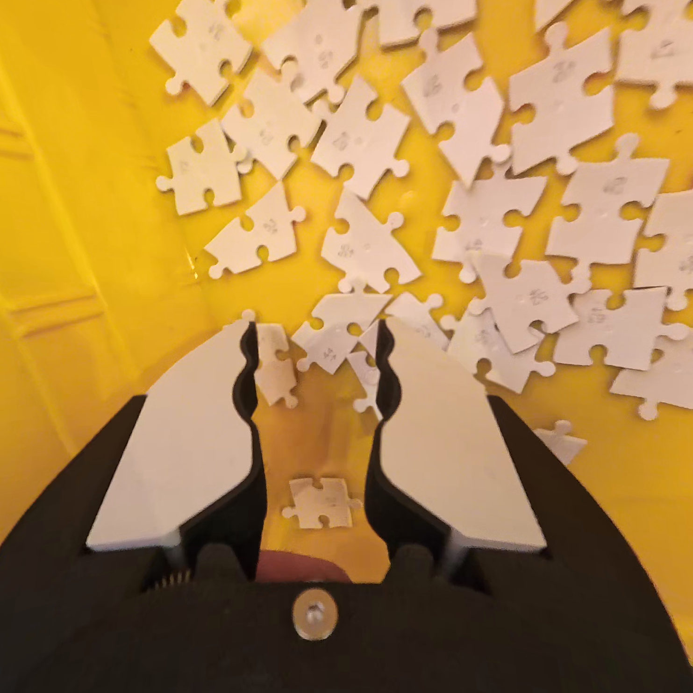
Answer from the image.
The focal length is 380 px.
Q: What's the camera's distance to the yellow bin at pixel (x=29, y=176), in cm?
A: 9.7 cm.
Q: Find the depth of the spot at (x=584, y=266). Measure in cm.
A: 12.8 cm.
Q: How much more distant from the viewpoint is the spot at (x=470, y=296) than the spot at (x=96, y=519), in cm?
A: 7.8 cm.
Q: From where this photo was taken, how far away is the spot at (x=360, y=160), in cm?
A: 12.9 cm.
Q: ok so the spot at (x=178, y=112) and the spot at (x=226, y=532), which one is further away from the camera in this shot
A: The spot at (x=178, y=112).
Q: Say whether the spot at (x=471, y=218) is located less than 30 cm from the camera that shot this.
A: Yes.
